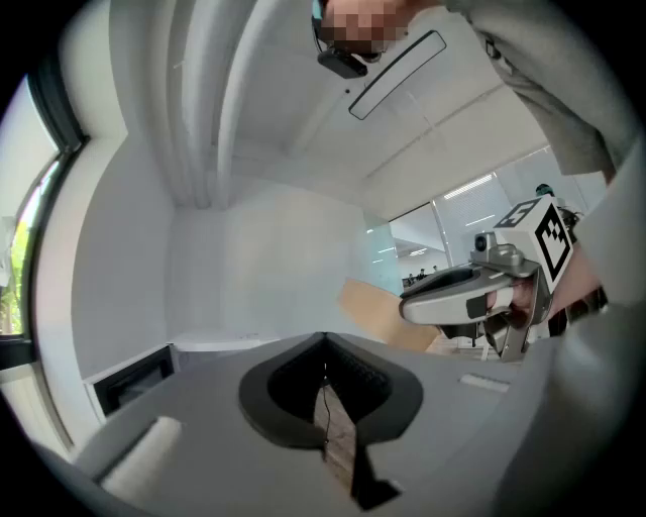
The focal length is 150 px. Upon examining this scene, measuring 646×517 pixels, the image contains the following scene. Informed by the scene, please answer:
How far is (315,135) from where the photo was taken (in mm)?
1965

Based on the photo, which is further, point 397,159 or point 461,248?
point 397,159

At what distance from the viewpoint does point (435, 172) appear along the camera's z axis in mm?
1859

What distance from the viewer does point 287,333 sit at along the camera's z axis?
1.36 m

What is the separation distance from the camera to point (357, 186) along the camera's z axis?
220.8cm

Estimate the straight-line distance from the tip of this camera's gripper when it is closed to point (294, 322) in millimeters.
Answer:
1469

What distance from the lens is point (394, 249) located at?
92.05 inches

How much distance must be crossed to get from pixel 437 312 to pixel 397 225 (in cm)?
277.1

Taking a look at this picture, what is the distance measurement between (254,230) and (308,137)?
60.76 inches

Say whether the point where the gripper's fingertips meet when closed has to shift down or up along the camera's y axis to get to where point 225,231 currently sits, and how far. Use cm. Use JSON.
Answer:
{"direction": "up", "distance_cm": 29.0}

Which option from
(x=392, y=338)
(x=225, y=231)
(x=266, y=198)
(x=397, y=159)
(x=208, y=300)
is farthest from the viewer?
(x=397, y=159)

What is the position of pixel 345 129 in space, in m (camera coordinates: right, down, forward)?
(0.332, -1.898, 1.858)

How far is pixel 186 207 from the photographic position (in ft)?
3.59

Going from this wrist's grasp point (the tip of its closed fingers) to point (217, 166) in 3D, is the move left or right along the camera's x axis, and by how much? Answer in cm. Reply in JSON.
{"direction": "left", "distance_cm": 82.3}

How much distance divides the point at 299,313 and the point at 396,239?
6.522 feet

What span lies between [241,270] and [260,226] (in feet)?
1.50

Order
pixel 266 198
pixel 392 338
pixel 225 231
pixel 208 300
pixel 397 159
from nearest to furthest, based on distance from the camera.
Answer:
pixel 392 338 < pixel 208 300 < pixel 225 231 < pixel 266 198 < pixel 397 159

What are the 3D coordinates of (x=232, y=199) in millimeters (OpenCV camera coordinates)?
(-893, -572, 1319)

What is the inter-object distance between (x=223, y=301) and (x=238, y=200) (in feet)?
3.18

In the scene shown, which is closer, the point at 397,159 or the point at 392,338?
the point at 392,338

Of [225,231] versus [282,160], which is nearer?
[225,231]

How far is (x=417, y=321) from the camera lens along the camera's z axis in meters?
0.12

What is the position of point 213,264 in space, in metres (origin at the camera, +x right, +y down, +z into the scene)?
(-0.962, 0.059, 1.165)

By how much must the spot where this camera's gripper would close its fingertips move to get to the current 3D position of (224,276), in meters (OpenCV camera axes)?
(-0.876, 0.113, 1.088)

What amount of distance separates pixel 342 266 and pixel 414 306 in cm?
169.1

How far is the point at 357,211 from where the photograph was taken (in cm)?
208.2

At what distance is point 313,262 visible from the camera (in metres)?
1.63
